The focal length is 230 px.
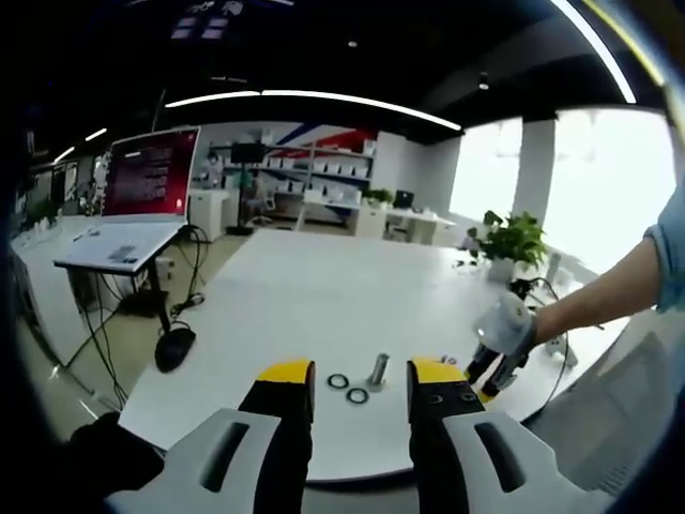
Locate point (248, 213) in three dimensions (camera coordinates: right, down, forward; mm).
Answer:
(-2111, -937, 4077)

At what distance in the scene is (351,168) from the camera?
5.01m

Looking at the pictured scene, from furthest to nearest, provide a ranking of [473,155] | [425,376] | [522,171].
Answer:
[473,155] > [522,171] > [425,376]

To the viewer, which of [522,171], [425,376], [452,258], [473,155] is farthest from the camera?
[473,155]

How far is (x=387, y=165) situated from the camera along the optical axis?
518.5cm

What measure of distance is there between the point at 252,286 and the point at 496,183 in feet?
11.48

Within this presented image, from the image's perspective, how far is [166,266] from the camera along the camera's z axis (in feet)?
6.78

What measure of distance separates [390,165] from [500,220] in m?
4.81

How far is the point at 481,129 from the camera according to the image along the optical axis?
3.11 meters

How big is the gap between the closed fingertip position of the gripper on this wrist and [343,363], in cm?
29.3

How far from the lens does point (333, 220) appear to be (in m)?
4.95

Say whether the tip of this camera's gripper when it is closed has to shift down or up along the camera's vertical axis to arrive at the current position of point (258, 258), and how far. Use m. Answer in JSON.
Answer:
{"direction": "up", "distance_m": 0.059}

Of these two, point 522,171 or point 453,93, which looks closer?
point 522,171

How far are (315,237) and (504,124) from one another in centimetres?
350.0

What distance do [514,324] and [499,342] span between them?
0.03 m

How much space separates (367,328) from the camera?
0.50 m

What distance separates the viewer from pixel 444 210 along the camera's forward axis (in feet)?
13.91

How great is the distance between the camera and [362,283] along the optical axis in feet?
2.40

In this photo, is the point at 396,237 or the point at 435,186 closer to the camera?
the point at 396,237

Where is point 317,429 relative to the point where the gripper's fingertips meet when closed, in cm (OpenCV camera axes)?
(-5.0, 18.2, 12.2)

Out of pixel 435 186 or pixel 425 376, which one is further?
pixel 435 186

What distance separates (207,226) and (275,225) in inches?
57.96

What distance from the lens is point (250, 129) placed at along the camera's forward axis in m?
4.36

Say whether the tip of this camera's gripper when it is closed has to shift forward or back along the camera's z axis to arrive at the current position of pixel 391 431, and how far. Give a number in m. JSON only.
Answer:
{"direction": "forward", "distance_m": 0.132}

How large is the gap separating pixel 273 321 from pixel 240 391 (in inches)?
7.88

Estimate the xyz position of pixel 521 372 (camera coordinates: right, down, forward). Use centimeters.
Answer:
(38.3, 25.5, 37.1)

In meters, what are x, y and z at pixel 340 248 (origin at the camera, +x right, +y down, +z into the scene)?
(-0.067, -0.055, 1.044)
